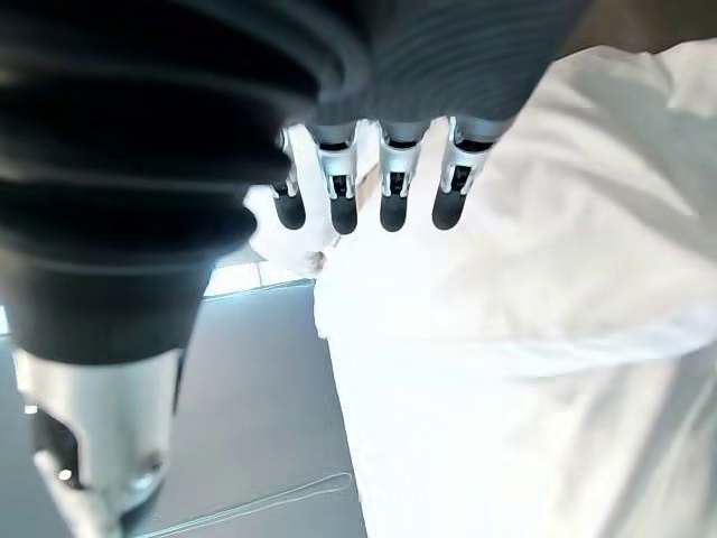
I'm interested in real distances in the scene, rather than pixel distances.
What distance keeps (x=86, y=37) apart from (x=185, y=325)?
0.06 meters

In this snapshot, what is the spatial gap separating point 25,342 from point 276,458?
1172 mm

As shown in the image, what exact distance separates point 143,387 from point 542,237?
31.7 cm

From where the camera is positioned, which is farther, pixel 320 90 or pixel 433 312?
pixel 433 312

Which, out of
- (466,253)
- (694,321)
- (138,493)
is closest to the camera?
(138,493)

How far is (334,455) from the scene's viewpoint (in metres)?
1.12

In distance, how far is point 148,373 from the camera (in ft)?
0.33

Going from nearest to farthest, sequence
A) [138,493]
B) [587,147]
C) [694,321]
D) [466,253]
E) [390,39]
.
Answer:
[390,39]
[138,493]
[694,321]
[587,147]
[466,253]

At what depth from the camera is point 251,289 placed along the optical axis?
1.25 m

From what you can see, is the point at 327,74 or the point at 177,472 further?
the point at 177,472

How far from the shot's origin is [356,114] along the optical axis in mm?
82

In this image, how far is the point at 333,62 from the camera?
6.3cm

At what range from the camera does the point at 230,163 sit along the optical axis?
0.202 ft

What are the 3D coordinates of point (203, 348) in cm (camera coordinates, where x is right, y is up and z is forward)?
(-46.3, -20.7, 118.5)

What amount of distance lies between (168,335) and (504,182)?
338 mm

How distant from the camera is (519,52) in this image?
0.07 metres

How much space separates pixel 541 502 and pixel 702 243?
0.23 meters

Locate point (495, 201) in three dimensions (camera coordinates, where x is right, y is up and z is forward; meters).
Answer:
(0.149, 0.082, 0.343)

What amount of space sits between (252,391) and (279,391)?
0.285 feet

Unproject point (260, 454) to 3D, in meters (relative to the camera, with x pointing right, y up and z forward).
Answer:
(-0.254, -0.527, 1.110)

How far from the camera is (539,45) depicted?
0.07 m

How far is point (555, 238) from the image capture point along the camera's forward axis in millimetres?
299
